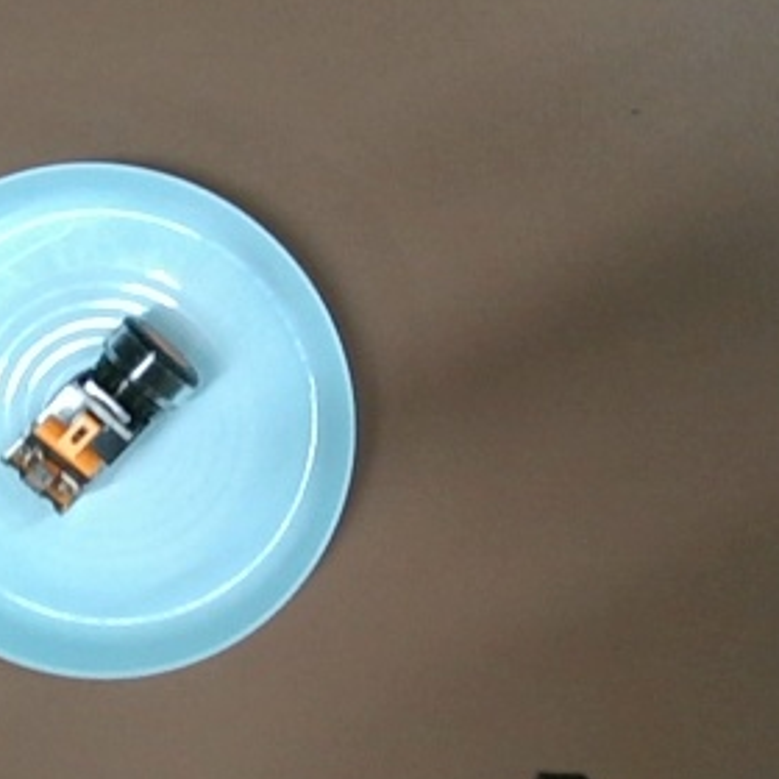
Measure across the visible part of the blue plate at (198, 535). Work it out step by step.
Actual span ~ 18.7 cm
Edges: (97, 165), (97, 677)
Apparent span = 677 - 165 = 512 px
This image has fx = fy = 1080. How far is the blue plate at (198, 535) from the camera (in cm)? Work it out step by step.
Distance = focal length * actual span / apparent span = 1080 * 18.7 / 512 = 39.4 cm
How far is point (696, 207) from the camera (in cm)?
38.4
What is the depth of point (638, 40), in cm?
37.6
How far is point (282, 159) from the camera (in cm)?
38.7
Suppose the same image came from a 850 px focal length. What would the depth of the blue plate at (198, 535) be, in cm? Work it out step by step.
Distance = focal length * actual span / apparent span = 850 * 18.7 / 512 = 31.0 cm
